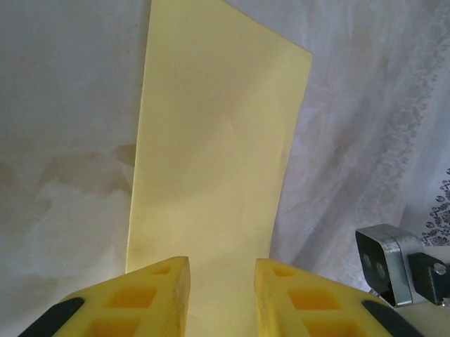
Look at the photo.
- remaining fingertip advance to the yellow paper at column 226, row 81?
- Roughly 4.5 centimetres ahead of the tips.
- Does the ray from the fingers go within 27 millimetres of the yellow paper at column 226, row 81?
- no
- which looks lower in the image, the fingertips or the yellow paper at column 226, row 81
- The fingertips are lower in the image.
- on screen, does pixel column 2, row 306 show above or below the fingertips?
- Pixel column 2, row 306 appears below the fingertips in the picture.
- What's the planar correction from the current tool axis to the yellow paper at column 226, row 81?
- It's 0.1 centimetres right and 5.6 centimetres up in the gripper's frame.
